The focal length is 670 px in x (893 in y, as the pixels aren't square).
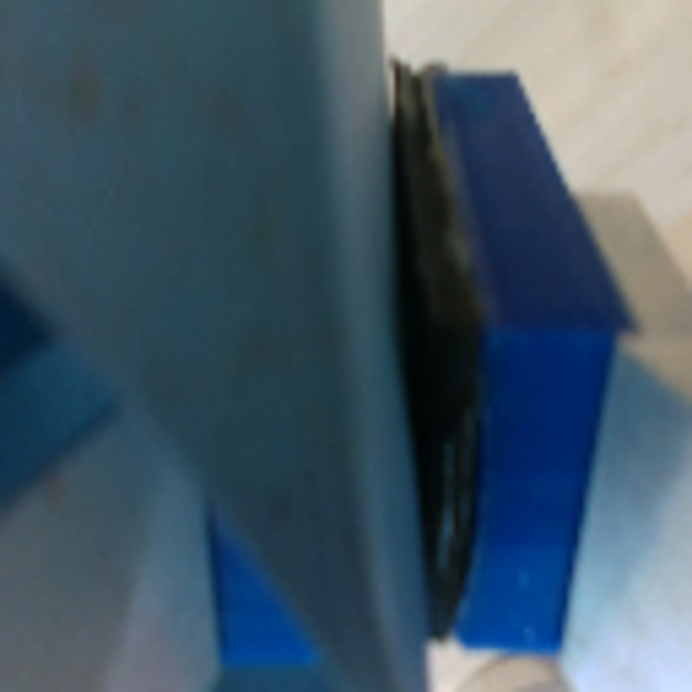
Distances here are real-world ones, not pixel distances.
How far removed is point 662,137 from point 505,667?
0.962 feet

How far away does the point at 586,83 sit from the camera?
270 millimetres

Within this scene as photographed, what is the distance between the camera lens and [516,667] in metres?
0.461

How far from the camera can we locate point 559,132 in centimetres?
27.9

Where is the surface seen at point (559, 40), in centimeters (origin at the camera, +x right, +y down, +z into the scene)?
(8.2, -8.8, 25.9)

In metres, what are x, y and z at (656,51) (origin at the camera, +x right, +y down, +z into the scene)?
(0.122, -0.087, 0.266)

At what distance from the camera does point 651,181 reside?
29.6 centimetres

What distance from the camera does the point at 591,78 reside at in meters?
0.268

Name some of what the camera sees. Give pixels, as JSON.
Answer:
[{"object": "blue cup", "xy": [527, 381]}]

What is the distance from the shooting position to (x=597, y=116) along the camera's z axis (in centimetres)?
27.7

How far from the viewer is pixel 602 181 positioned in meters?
0.293

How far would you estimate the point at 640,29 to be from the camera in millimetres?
261
